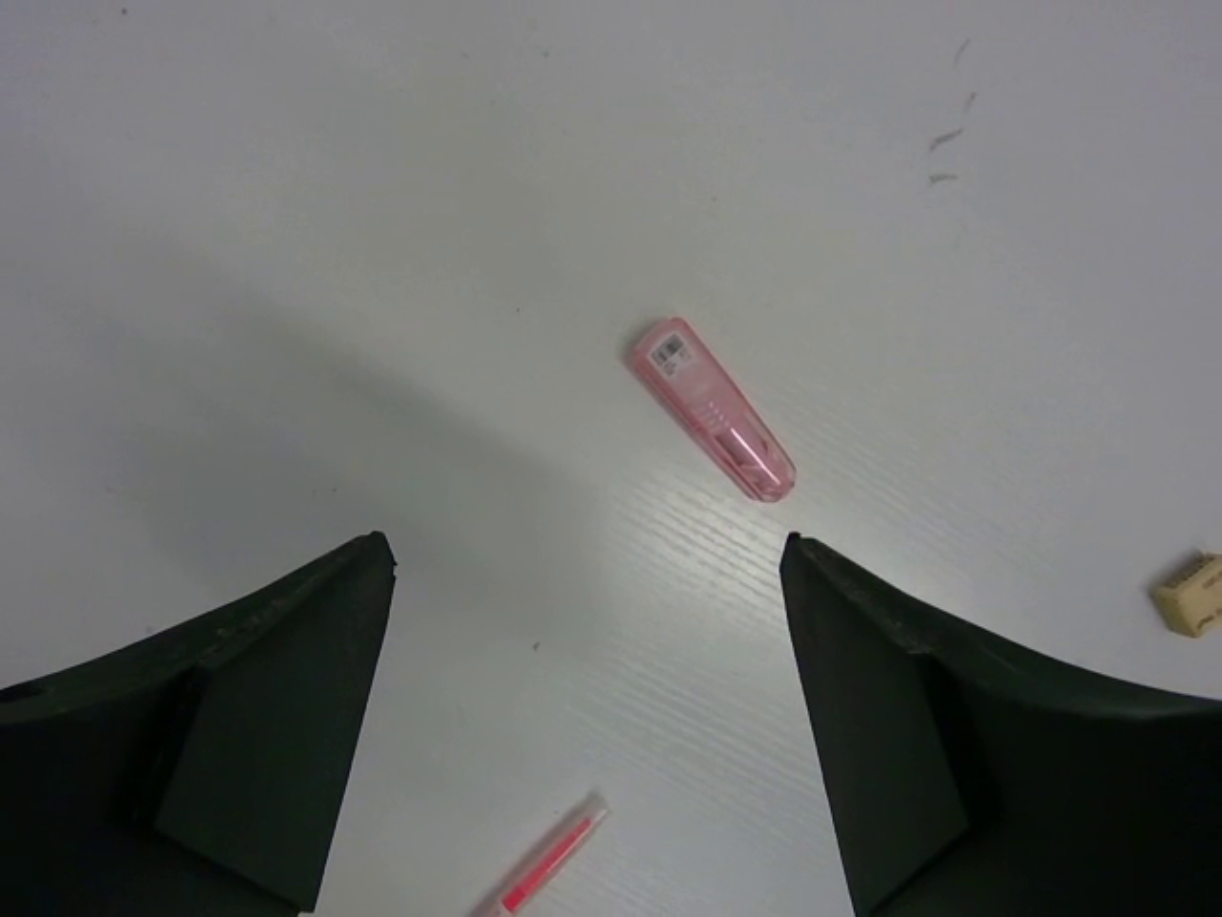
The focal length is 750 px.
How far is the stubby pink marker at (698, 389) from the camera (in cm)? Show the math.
True size ≈ 8.3 cm
Edge pixels: (647, 332), (787, 489)
Apparent size = √((787 − 647)² + (489 − 332)²) = 210 px
Depth = focal length × true size ÷ apparent size = 750 × 8.3 ÷ 210 = 29.6 cm
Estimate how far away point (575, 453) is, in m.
0.300
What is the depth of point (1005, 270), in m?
0.322
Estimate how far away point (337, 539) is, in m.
0.289
